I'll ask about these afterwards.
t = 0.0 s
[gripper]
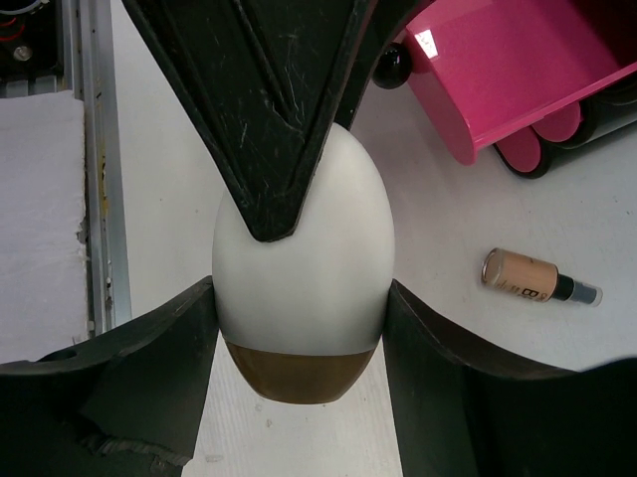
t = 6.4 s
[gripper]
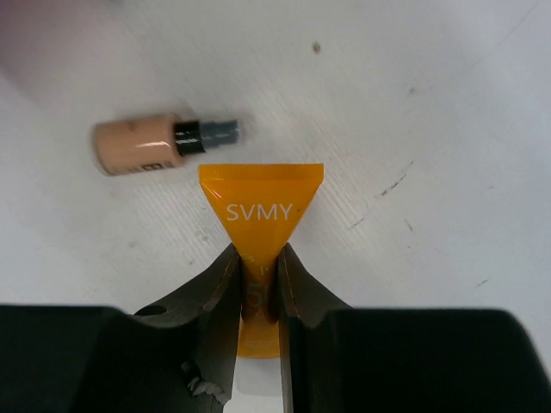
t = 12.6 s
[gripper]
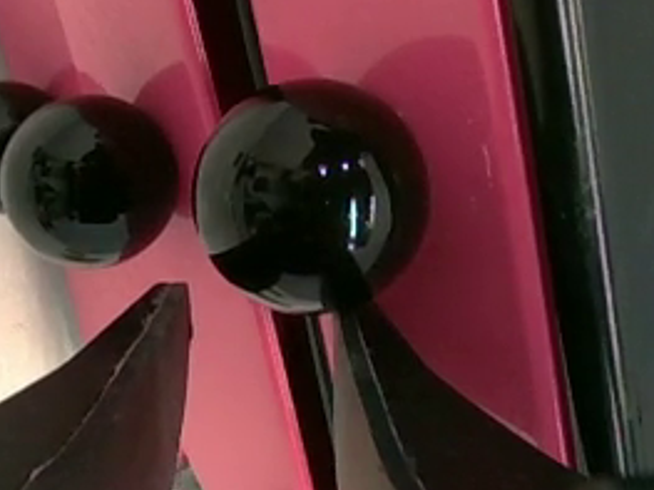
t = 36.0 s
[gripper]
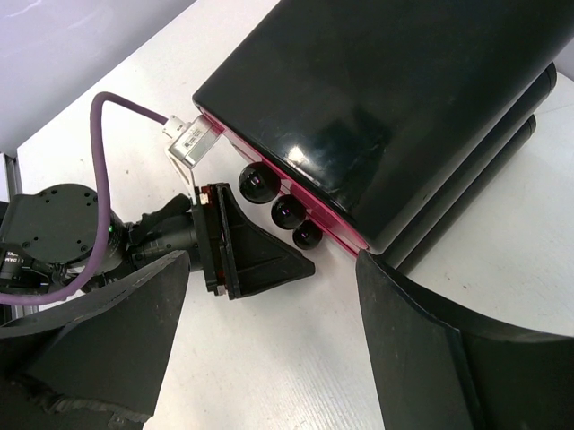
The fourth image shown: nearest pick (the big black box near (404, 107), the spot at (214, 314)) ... big black box near (404, 107)
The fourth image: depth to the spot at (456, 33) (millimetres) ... 199
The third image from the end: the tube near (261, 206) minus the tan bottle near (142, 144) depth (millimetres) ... -97
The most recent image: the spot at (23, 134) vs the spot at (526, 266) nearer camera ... spot at (526, 266)
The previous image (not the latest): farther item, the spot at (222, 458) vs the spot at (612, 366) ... spot at (222, 458)
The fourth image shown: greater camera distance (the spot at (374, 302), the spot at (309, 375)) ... spot at (309, 375)
